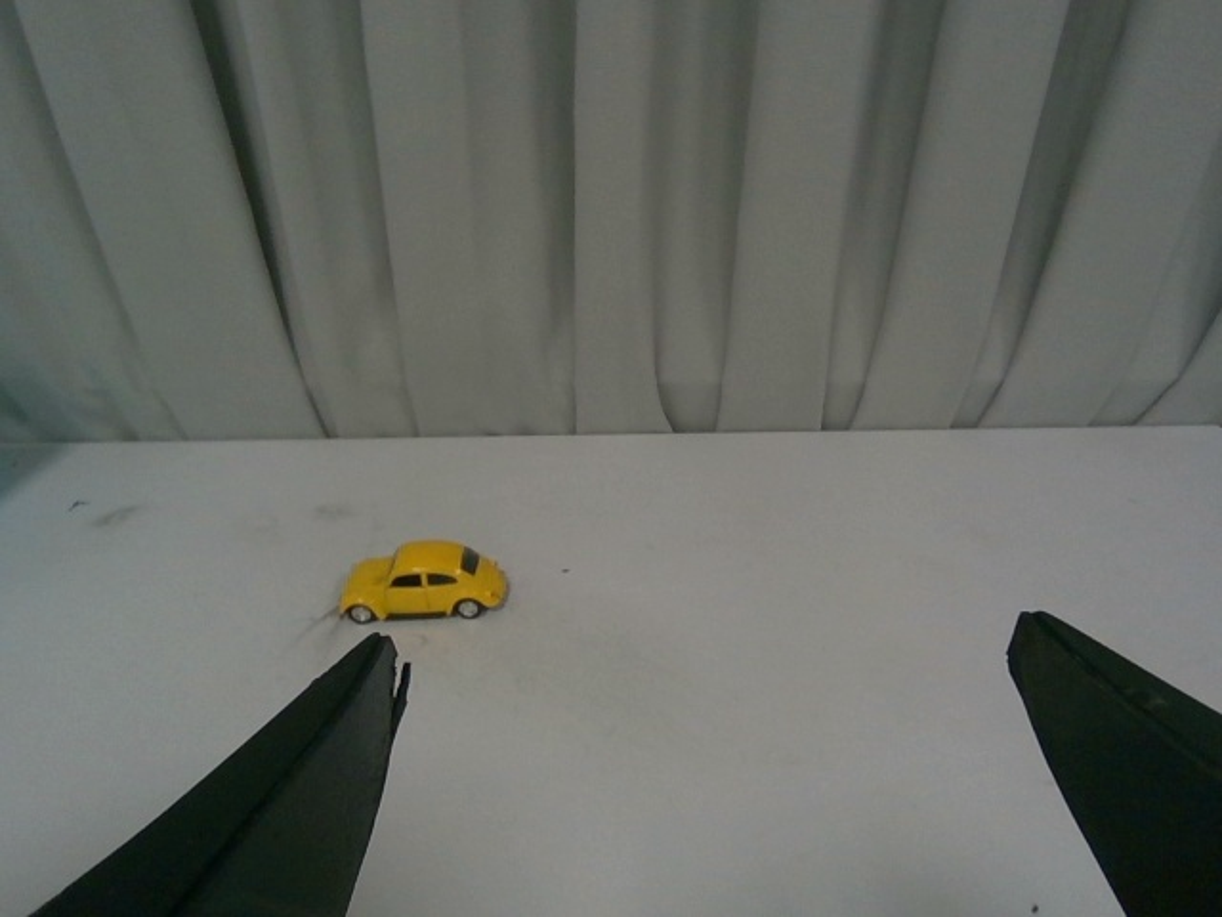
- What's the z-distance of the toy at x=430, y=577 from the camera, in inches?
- 17.7 inches
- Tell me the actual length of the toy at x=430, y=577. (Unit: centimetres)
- 9.6 centimetres
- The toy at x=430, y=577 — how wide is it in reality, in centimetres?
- 4.5 centimetres
